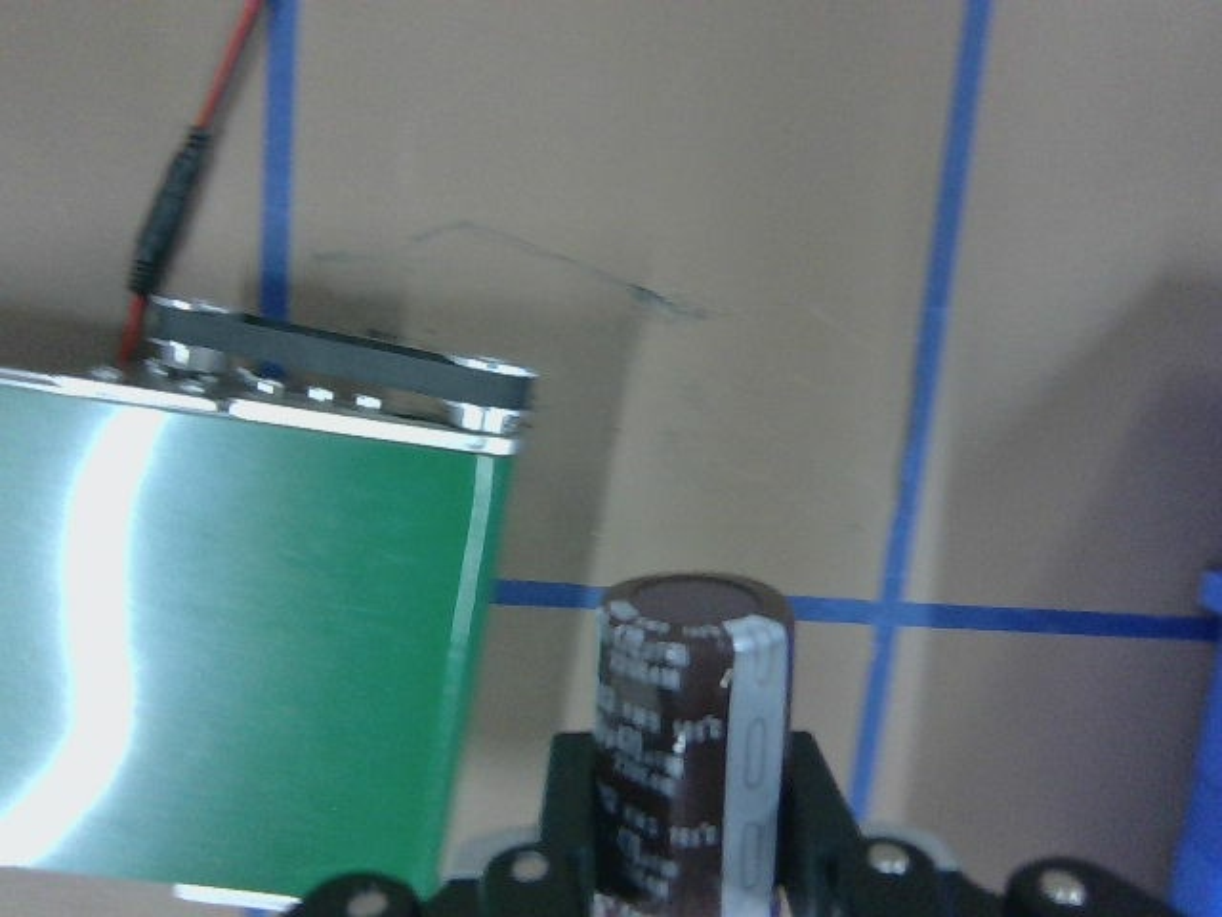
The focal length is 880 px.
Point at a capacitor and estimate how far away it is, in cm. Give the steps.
Pixel: (694, 644)
Edge pixels: (596, 745), (787, 745)
Span in pixels = 787 - 596 = 191 px
Real span ≈ 2.8 cm
Distance from the camera = focal length · real span / span in pixels = 880 · 2.8 / 191 = 12.9 cm
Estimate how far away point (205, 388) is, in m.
0.254
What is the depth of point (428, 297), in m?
0.310
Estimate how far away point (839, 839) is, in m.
0.116
